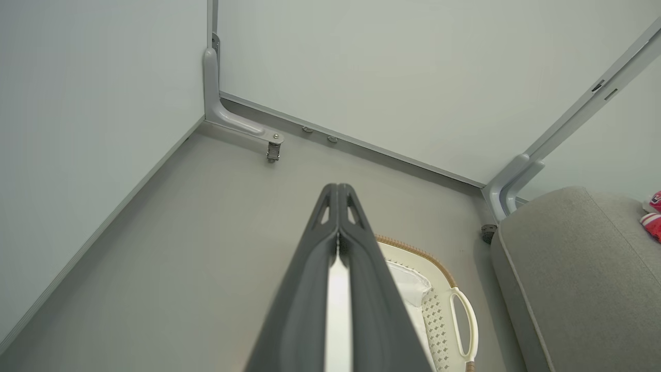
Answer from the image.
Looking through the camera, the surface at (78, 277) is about 16 inches away.
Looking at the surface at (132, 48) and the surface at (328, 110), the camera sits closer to the surface at (132, 48).
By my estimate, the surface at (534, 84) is 25 inches from the camera.
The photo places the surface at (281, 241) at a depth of 23 inches.
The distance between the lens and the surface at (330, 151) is 34 inches.
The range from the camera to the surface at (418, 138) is 31 inches.
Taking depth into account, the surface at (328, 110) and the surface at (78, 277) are 26 inches apart.
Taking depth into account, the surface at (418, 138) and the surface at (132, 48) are 28 inches apart.
